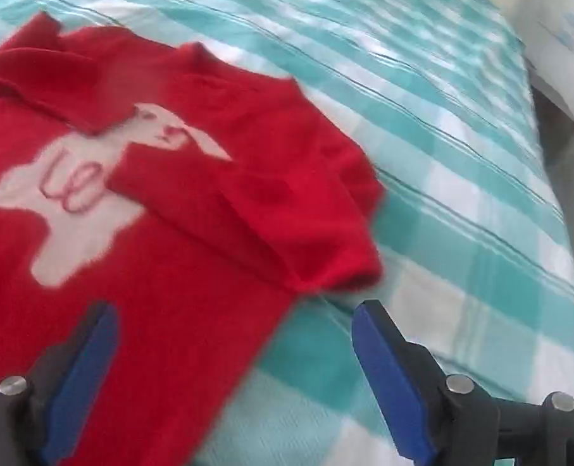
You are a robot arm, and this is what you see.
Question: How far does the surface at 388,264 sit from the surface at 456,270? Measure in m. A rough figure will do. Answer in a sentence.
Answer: The distance separating the surface at 456,270 and the surface at 388,264 is roughly 0.08 m.

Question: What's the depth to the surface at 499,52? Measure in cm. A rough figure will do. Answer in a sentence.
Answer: The surface at 499,52 sits 102 cm from the camera.

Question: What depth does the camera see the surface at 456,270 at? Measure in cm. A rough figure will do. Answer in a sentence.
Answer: The surface at 456,270 sits 36 cm from the camera.

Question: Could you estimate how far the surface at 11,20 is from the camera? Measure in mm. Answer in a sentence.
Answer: Along the camera's viewing axis, the surface at 11,20 is 374 mm out.

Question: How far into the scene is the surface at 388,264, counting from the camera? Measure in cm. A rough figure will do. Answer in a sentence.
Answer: The distance between the lens and the surface at 388,264 is 34 cm.

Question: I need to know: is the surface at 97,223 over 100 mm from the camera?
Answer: Yes.

